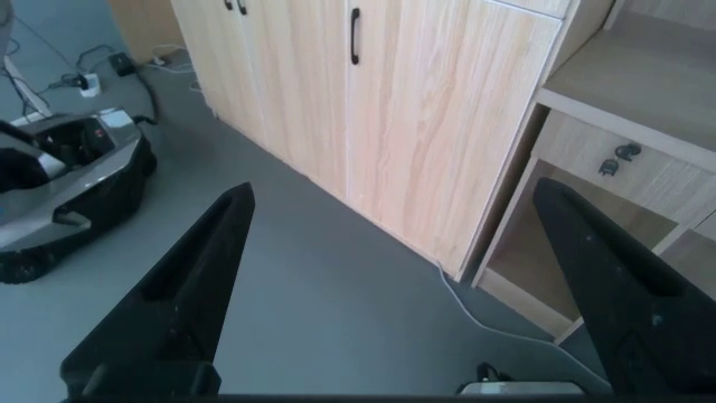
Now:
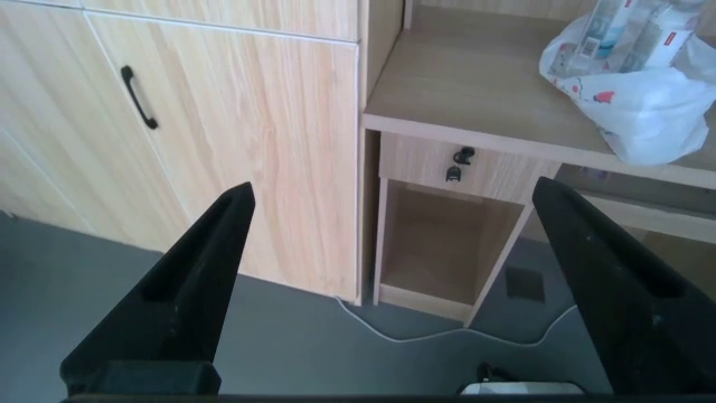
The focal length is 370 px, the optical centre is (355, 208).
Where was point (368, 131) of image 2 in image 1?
[538, 106]
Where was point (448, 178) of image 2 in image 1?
[601, 170]
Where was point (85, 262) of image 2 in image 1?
[252, 166]
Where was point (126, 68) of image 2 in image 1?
[356, 10]
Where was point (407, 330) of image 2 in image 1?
[496, 321]
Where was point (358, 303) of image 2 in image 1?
[457, 279]
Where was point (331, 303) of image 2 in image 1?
[432, 271]
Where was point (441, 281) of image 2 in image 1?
[547, 287]
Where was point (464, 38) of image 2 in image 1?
[667, 49]
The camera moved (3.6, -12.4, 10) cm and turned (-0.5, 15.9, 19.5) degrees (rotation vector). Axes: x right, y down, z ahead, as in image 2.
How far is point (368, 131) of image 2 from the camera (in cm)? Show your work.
In image 1: (538, 106)
Lens distortion: small
Corrected for the turn = (538, 106) rotated by (0.5, -15.9, -19.5) degrees = (385, 76)
Shift in y = 76 − 131 = -55 px
Pixels from centre = 76 − 208 = -132 px
Depth = (focal length × move down − pixels from centre × move ahead) / shift = (370 × (-12.4) − (-132) × 10) / (-55) = (-4588 − (-1320)) / (-55) = -3268 / (-55) = 59.4 cm
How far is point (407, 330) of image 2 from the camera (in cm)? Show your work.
In image 1: (496, 321)
Lens distortion: small
Corrected for the turn = (496, 321) rotated by (0.5, -15.9, -19.5) degrees = (415, 276)
Shift in y = 276 − 330 = -54 px
Pixels from centre = 276 − 208 = 68 px
Depth = (focal length × move down − pixels from centre × move ahead) / shift = (370 × (-12.4) − 68 × 10) / (-54) = (-4588 − 680) / (-54) = -5268 / (-54) = 97.6 cm
